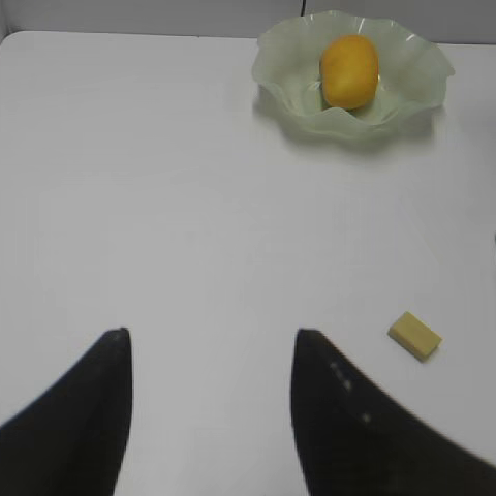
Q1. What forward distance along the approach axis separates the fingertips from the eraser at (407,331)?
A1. 0.233 m

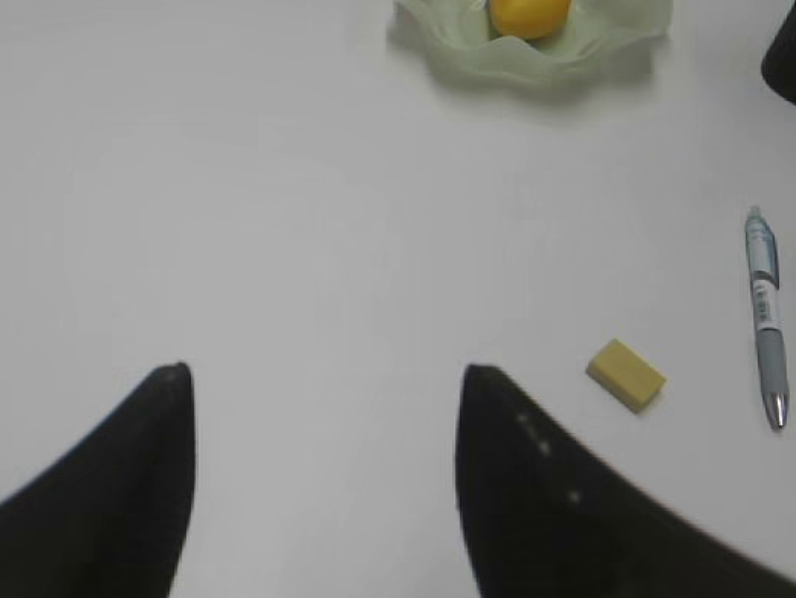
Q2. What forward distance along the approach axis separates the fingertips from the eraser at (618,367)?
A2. 0.233 m

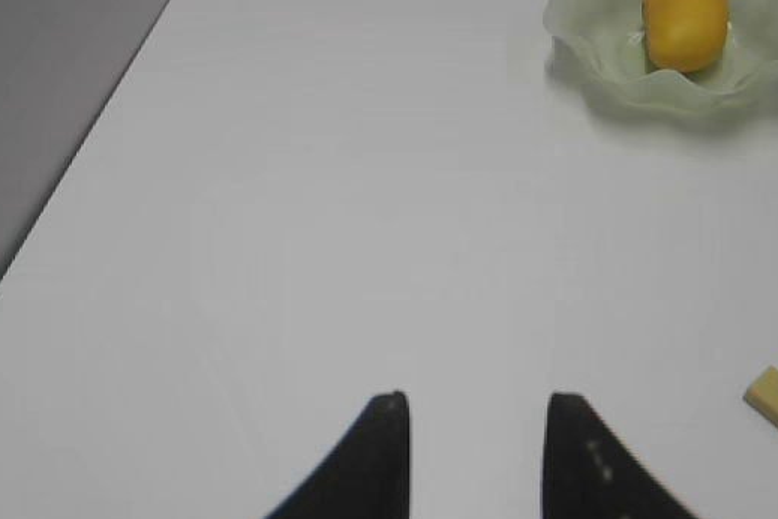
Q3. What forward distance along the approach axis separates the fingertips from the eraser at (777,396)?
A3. 0.231 m

